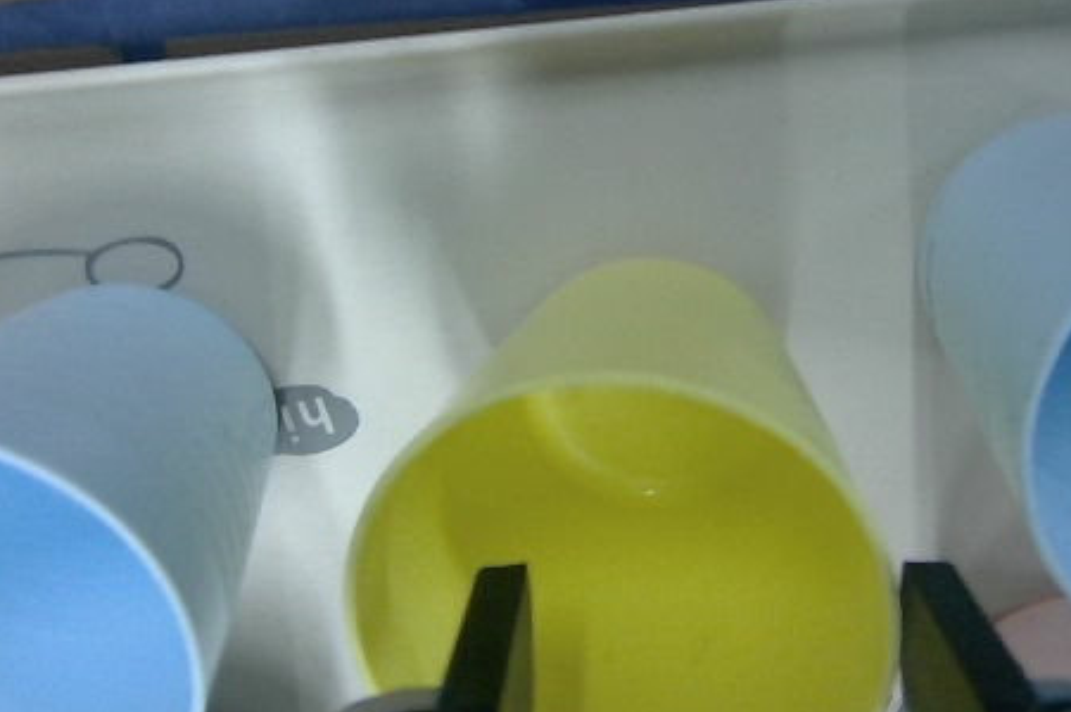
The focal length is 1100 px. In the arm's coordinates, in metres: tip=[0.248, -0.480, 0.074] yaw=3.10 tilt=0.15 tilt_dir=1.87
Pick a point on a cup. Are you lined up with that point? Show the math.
Cup: at (639, 454)
Going straight down, the gripper lands at: (675, 431)
Gap right in the picture ≈ -0.007 m
Gap up in the picture ≈ -0.005 m
Picture right, in the arm's axes = (cos(yaw), sin(yaw)) = (cos(3.10), sin(3.10)) = (-0.999, 0.042)
Picture up, in the arm's axes = (-sin(yaw), cos(yaw)) = (-0.042, -0.999)
Move = gap right × picture right + gap up × picture up = -0.007 × (-0.999, 0.042) + (-0.005) × (-0.042, -0.999) = (0.007, 0.005) m
Target = tip + move = (0.248, -0.480) + (0.007, 0.005) = (0.255, -0.475) m
Distance to move = √(0.007² + 0.005²) = 0.009 m
Lined up (within 0.02 m)? 0.009 < 0.02, so yes
